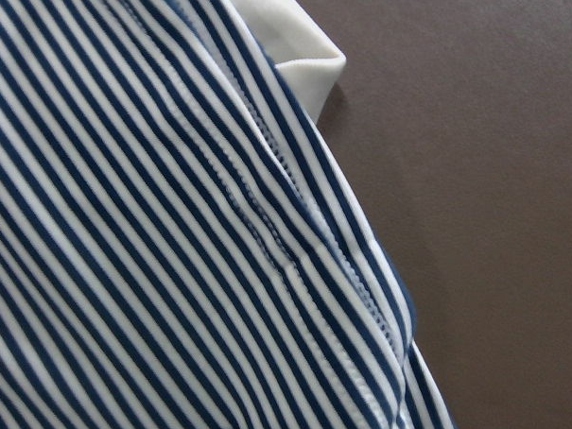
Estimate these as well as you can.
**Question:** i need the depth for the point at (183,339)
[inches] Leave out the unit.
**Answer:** 5.5

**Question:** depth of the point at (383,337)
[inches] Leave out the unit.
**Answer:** 5.3

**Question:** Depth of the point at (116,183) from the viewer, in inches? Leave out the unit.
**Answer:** 5.6

